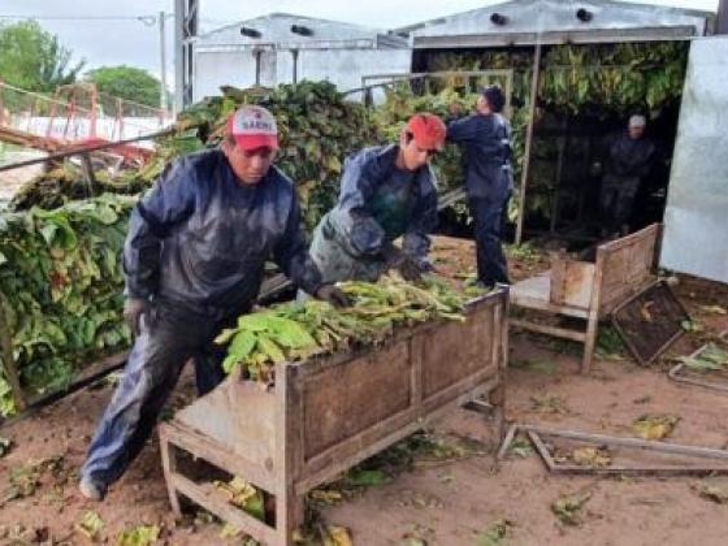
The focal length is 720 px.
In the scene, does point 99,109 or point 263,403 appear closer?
point 263,403

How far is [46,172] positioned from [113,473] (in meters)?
3.06

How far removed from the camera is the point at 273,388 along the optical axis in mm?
2920

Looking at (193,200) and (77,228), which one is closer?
(193,200)

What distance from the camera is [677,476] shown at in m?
4.39

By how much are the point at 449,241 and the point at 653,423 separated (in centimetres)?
654

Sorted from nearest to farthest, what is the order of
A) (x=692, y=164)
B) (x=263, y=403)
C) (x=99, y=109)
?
1. (x=263, y=403)
2. (x=692, y=164)
3. (x=99, y=109)

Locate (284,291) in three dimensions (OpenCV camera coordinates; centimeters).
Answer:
(-65, 15, 575)

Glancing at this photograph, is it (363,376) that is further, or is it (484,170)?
(484,170)

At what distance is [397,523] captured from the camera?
3.78 meters

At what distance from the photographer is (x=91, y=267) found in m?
4.10

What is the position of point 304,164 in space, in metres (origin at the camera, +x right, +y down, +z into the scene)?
(-0.53, -0.98, 6.41)

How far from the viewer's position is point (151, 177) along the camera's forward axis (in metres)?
5.60

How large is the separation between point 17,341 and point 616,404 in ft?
13.7

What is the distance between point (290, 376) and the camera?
284 centimetres

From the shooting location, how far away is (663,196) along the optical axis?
37.8ft

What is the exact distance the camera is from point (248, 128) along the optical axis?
328cm

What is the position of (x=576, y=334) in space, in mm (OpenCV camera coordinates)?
(1716, 501, 5946)

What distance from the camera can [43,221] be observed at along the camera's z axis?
3949 mm

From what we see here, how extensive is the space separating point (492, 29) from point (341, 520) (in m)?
7.89

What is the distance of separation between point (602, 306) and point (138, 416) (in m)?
3.82

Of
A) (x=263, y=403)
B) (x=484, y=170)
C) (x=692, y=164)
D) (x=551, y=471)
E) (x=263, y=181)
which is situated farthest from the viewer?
(x=692, y=164)

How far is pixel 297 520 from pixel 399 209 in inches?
93.6
